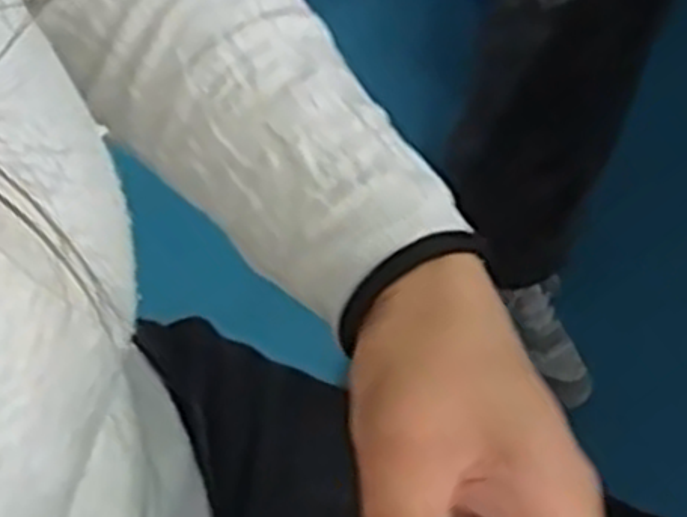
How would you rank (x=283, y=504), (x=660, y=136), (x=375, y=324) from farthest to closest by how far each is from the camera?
(x=660, y=136), (x=283, y=504), (x=375, y=324)

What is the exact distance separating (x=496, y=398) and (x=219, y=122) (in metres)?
0.128

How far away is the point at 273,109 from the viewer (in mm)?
339

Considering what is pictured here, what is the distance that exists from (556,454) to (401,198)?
91 millimetres

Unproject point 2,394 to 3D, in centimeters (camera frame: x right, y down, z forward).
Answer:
(-6.3, 2.6, 20.7)

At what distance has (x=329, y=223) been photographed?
1.076 ft

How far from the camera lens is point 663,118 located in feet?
4.515

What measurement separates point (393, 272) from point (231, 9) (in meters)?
0.103

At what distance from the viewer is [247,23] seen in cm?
35.0

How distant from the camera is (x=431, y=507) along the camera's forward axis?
27.1 cm

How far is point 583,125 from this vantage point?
94.2 centimetres

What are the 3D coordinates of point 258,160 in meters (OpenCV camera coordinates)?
(-0.025, -0.030, 0.340)

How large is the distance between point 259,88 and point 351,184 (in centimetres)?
4.5

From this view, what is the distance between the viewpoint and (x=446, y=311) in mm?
299

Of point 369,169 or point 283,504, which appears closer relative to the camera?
point 369,169

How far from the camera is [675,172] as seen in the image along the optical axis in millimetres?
1374

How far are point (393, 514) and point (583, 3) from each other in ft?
2.168

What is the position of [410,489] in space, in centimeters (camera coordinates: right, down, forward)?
(1.7, 5.8, 27.0)

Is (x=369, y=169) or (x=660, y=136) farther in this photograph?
(x=660, y=136)

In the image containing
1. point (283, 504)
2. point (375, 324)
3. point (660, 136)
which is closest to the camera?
point (375, 324)

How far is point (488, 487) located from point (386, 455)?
29 millimetres

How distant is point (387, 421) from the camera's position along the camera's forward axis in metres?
0.278
